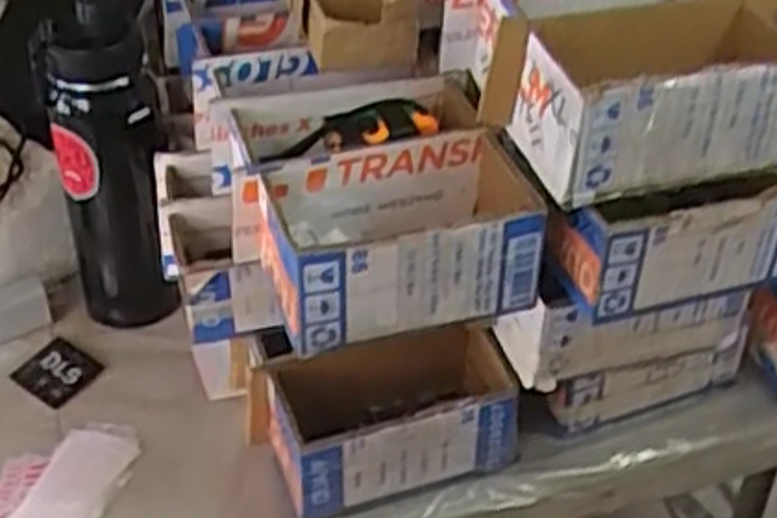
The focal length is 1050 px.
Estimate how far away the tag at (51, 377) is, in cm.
82.5
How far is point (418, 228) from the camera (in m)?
0.611
